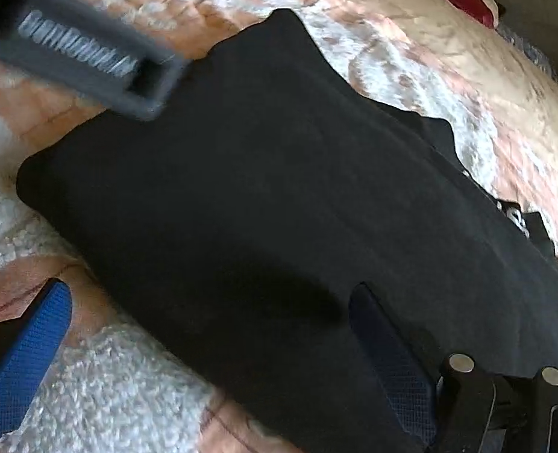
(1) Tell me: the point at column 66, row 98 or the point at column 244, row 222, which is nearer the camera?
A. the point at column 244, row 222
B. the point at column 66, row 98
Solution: A.
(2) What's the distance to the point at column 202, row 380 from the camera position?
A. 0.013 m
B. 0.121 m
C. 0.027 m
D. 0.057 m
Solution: B.
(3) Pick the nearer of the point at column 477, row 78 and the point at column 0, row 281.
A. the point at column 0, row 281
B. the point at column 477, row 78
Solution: A.
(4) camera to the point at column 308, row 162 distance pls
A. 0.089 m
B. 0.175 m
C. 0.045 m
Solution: B.
